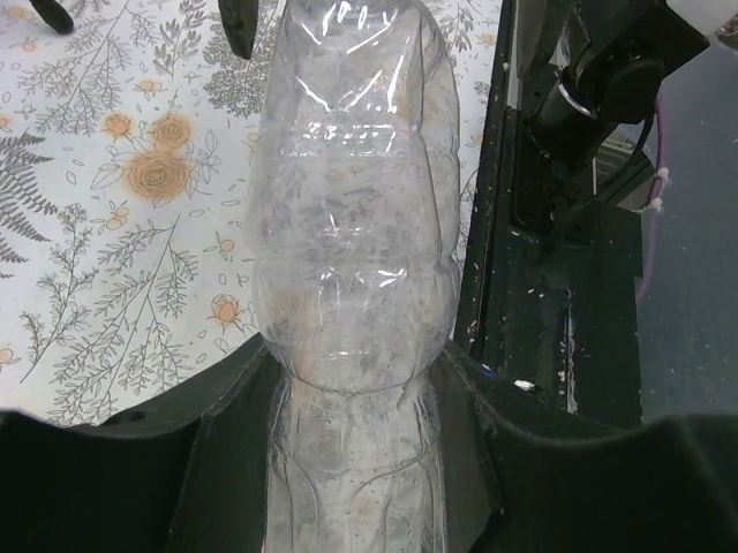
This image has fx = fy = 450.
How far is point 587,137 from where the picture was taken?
Approximately 35.9 centimeters.
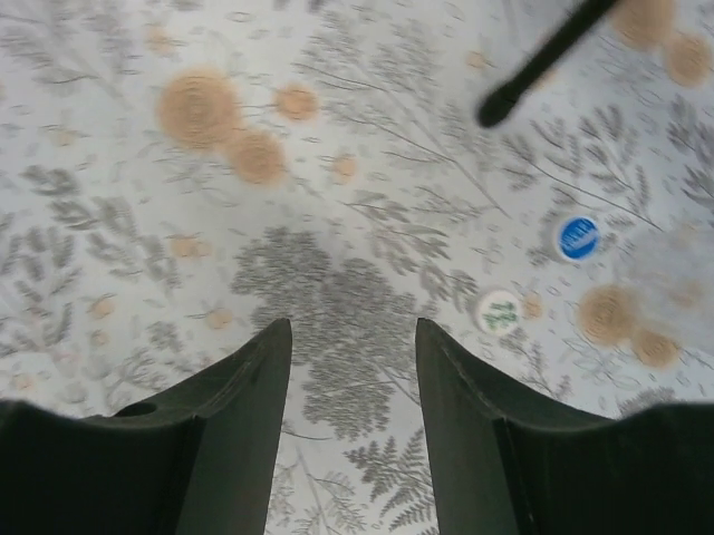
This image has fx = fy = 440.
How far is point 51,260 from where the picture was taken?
Approximately 25.4 centimeters.
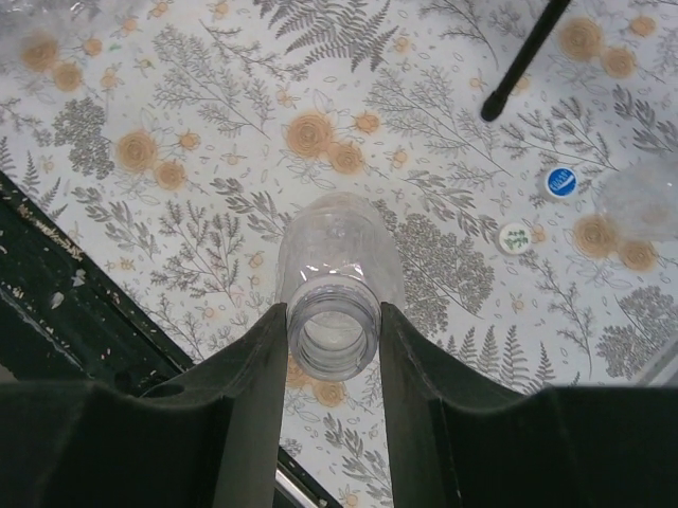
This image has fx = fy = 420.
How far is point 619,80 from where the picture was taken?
Approximately 37.6 centimeters.
